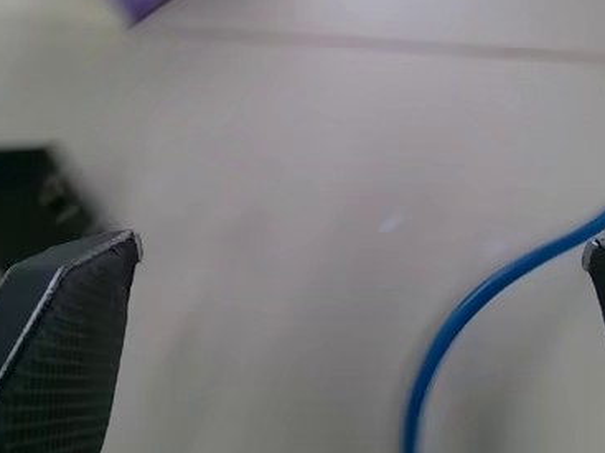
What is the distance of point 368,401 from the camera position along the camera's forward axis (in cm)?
17.1

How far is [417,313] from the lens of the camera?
0.184 metres

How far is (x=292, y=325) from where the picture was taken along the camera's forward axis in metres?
0.188

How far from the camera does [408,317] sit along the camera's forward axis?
18.4 cm

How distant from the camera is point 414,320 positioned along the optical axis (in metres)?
0.183

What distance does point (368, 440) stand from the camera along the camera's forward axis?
16.4 cm

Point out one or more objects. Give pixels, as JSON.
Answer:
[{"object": "cable", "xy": [490, 297]}]

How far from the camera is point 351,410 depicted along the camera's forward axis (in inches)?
6.69

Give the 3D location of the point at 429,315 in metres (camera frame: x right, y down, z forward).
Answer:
(0.035, 0.025, 0.182)

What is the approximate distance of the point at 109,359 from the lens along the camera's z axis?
8.6cm

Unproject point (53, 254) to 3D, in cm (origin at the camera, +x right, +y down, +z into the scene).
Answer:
(-3.3, 0.4, 8.4)

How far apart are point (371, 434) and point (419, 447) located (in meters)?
0.012
